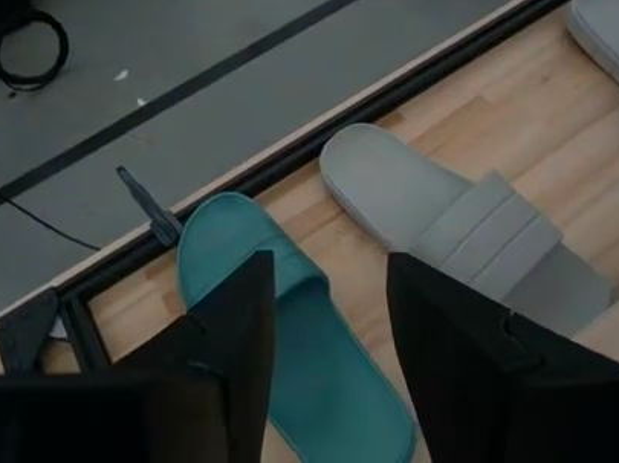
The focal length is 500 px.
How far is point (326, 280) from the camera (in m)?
0.380
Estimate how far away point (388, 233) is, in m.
0.416
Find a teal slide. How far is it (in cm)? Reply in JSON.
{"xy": [340, 416], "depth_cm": 34.8}
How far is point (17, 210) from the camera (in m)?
1.575
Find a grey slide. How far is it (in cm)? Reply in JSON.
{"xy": [465, 225], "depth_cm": 37.1}
